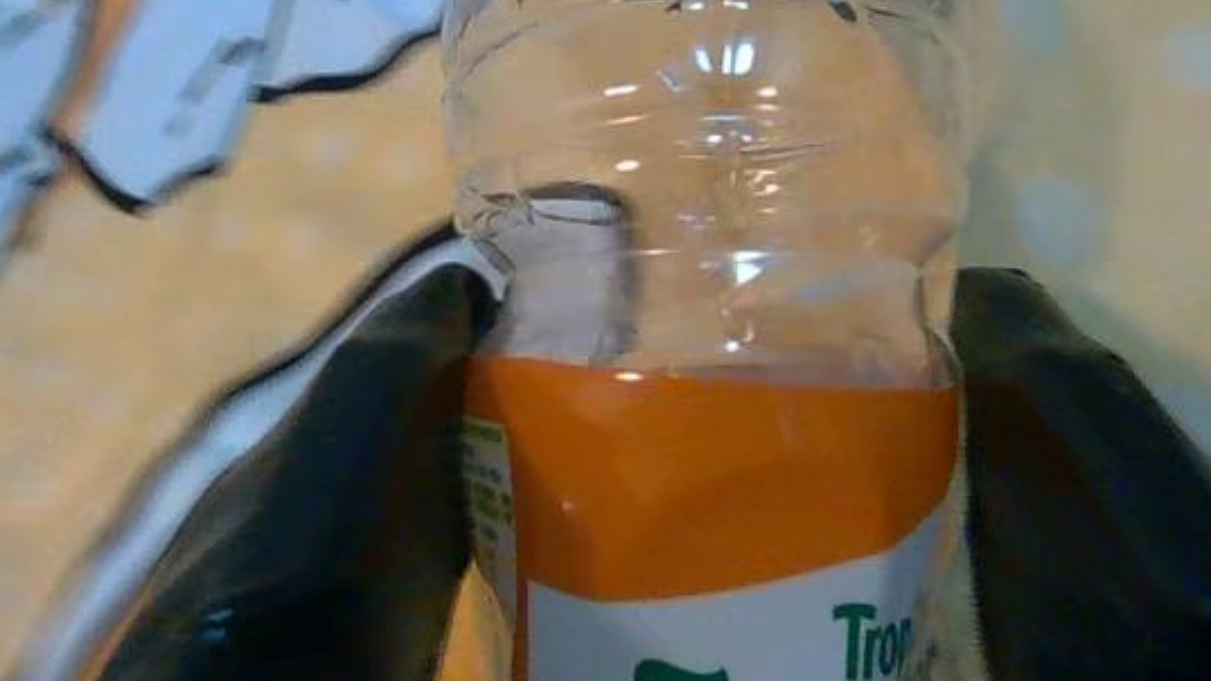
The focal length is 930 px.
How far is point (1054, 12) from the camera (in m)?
0.145
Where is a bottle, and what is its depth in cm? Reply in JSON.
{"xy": [713, 271], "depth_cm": 7.8}
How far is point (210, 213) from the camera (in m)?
0.222
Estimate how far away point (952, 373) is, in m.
0.082
